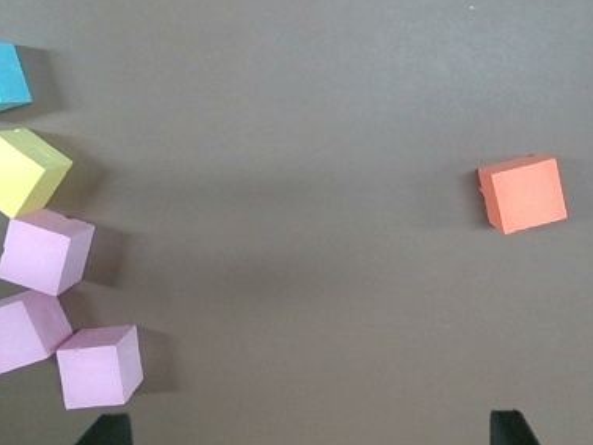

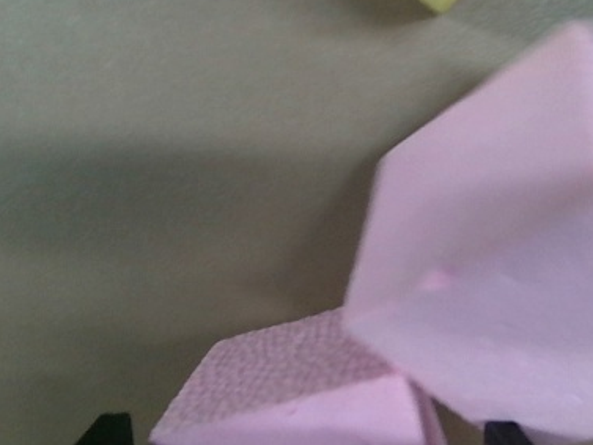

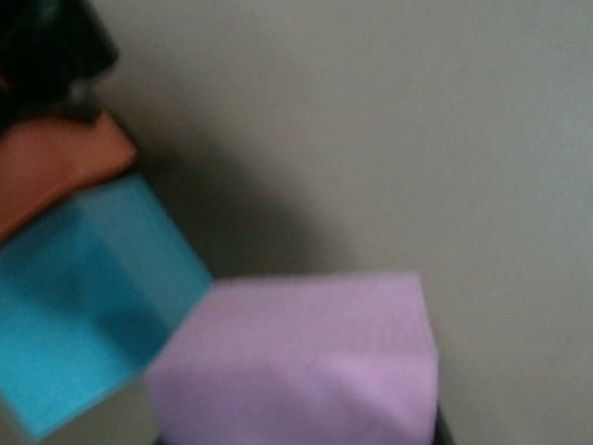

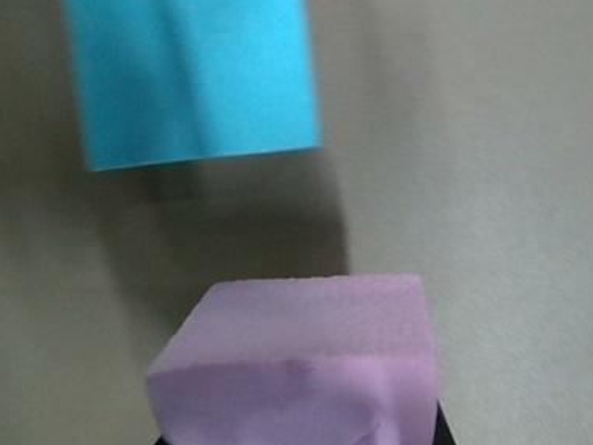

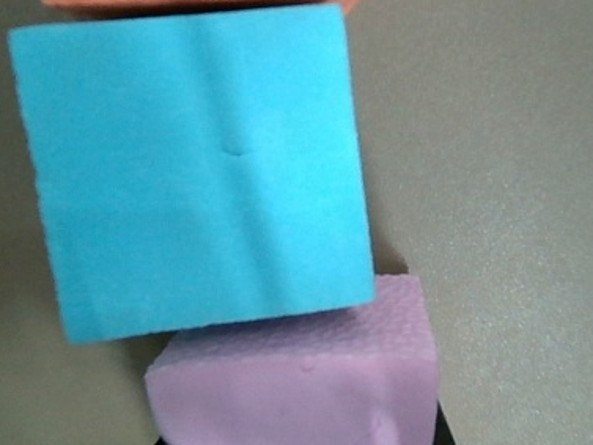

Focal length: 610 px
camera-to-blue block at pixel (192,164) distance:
11.3 cm
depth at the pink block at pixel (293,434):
12.2 cm
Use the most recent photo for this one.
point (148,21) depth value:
10.9 cm
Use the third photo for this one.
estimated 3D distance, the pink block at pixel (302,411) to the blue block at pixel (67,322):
11.1 cm
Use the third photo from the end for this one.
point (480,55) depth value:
21.9 cm
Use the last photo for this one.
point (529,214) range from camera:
17.5 cm
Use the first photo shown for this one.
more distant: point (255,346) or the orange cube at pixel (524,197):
point (255,346)
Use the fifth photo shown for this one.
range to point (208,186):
11.4 cm
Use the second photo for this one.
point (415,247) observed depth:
12.3 cm
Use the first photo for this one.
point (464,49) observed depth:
57.7 cm
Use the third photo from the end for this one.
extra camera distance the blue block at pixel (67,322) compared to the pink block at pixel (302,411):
8.3 cm
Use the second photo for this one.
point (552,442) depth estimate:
14.4 cm
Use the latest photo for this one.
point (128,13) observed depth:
11.5 cm
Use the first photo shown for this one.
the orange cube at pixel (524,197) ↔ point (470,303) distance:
14.0 cm
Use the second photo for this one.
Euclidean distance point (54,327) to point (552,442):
15.0 cm
